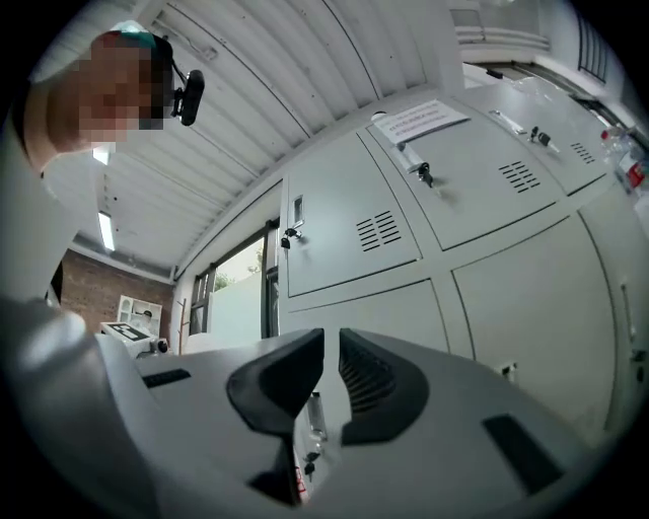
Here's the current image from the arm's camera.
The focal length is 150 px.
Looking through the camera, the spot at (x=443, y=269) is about 18.8 cm away.
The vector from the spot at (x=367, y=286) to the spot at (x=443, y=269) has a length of 11.7 cm.
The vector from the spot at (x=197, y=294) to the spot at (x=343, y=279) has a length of 414.1 cm.
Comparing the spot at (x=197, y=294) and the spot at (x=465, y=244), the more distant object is the spot at (x=197, y=294).
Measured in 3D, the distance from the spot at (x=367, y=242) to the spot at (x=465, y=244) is 15.6 cm.
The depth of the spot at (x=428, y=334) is 17.3 cm.
